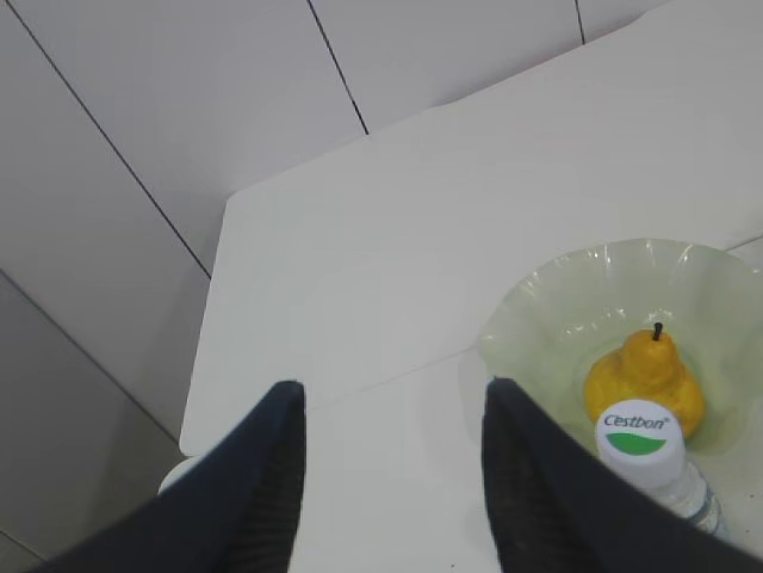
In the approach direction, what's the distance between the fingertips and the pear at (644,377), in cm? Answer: 23.0cm.
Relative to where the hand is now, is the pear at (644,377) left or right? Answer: Right.
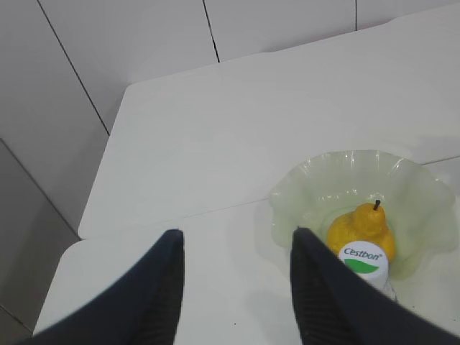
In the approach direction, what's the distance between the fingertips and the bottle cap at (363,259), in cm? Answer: 9.9cm.
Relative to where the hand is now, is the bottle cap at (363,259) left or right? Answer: Right.
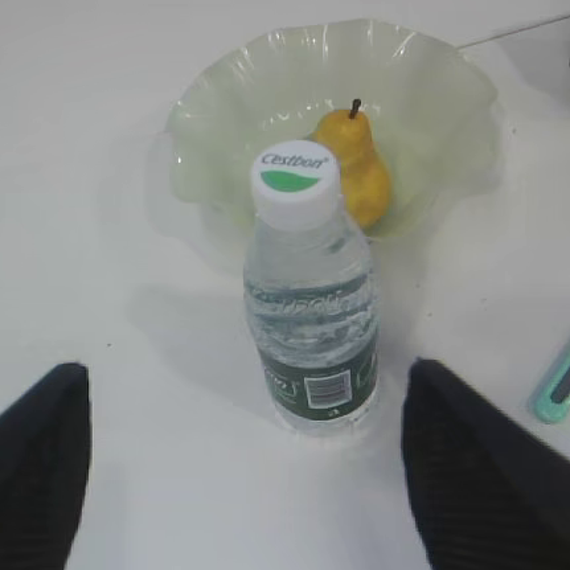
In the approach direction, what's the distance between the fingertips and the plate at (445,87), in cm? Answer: 35.8cm.
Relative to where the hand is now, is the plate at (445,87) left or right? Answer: Right.
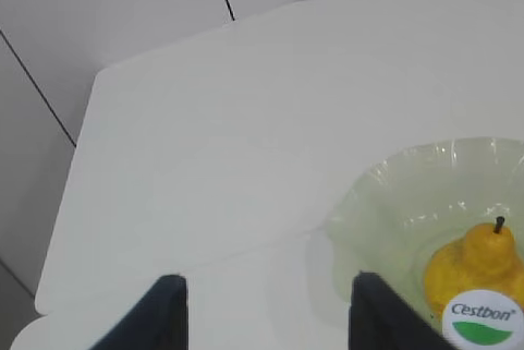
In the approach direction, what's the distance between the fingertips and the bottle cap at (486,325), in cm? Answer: 7.7cm.
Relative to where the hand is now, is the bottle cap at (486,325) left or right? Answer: Right.
